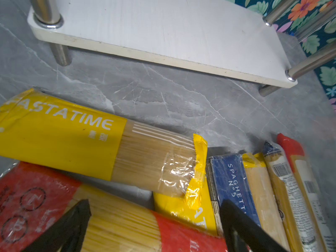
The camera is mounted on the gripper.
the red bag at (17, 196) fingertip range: 14.4 cm
